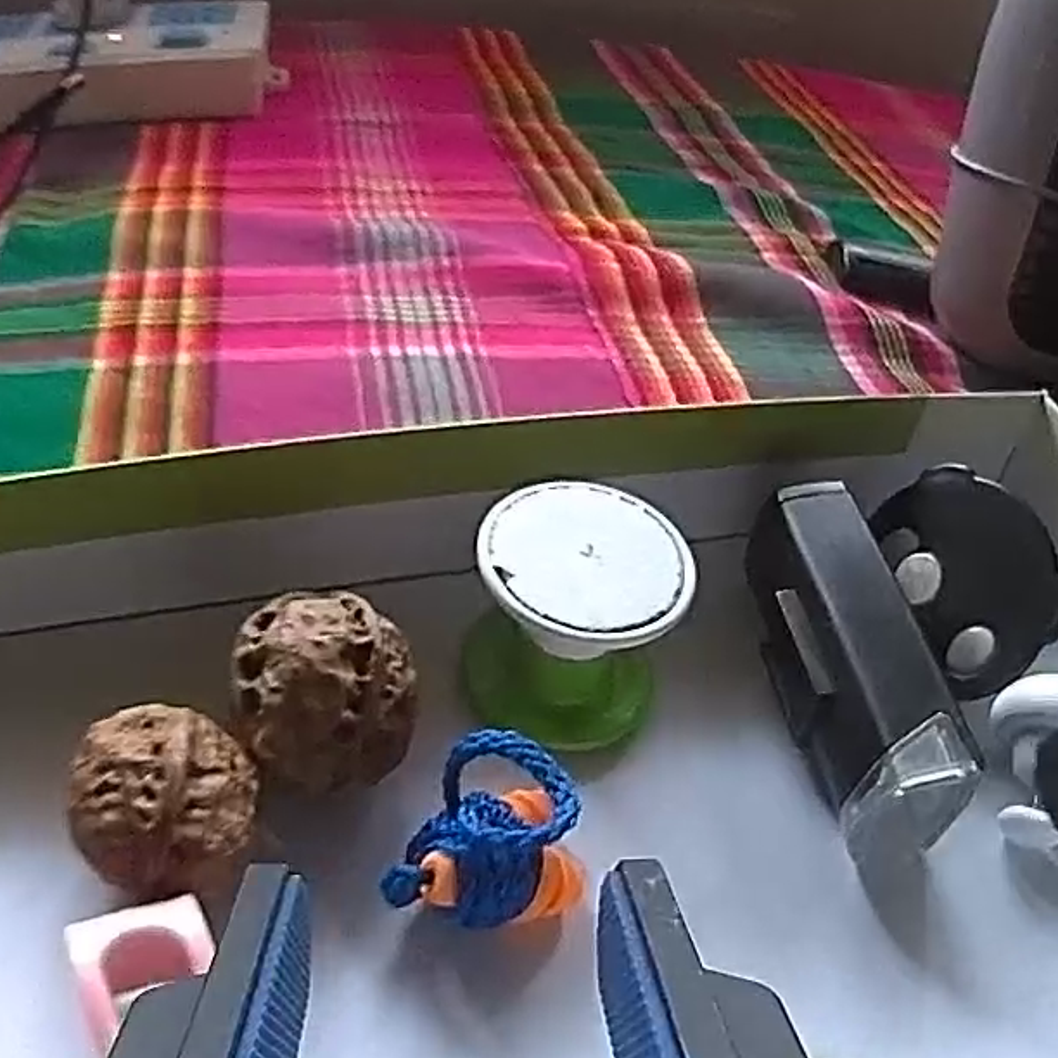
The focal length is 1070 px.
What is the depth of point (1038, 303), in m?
0.25
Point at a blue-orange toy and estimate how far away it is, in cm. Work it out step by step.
Position in the image: (495, 863)
Endpoints: (461, 926), (552, 753)
Size in pixels = √((552 - 461)² + (926 - 753)²) = 195 px
Physical size ≈ 2.8 cm
Depth = focal length · physical size / size in pixels = 1070 · 2.8 / 195 = 15.4 cm
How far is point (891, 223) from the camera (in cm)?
34.6
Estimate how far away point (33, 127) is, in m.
0.32
